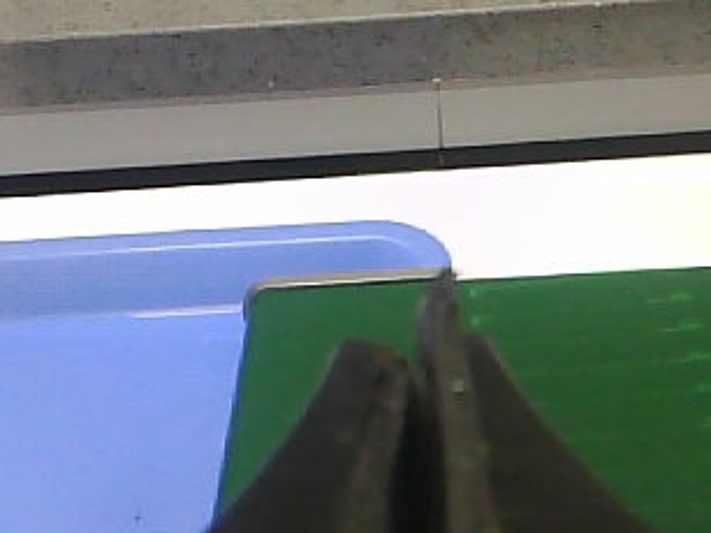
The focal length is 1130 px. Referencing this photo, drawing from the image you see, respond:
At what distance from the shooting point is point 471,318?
1.353ft

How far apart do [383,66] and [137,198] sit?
5.96 inches

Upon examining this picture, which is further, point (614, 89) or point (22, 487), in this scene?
point (614, 89)

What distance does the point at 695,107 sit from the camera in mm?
586

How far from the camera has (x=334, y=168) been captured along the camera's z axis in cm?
61.9

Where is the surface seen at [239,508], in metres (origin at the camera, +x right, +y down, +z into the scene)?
(-0.008, 0.017, 0.085)

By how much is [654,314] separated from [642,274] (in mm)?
22

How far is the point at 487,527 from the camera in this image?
0.260ft

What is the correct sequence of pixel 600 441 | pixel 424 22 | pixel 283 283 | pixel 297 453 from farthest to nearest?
pixel 424 22 → pixel 283 283 → pixel 600 441 → pixel 297 453

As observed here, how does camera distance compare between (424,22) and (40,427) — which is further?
(424,22)

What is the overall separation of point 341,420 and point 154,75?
50.2cm

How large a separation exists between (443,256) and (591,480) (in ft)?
1.39

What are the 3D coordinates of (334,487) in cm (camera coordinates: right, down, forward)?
(-0.1, 1.6, 8.7)

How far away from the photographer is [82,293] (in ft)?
1.76

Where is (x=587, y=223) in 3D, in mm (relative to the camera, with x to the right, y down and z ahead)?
(115, -21, 562)

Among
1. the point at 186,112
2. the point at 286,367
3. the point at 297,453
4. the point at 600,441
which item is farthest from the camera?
the point at 186,112

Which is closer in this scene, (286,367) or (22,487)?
(286,367)

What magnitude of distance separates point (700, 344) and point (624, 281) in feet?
0.13

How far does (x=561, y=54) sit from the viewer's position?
0.56 metres

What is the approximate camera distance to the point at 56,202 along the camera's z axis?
0.62 meters

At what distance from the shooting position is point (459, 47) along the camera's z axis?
1.844 ft

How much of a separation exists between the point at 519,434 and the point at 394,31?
0.48m

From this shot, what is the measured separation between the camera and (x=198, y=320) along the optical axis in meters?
0.53
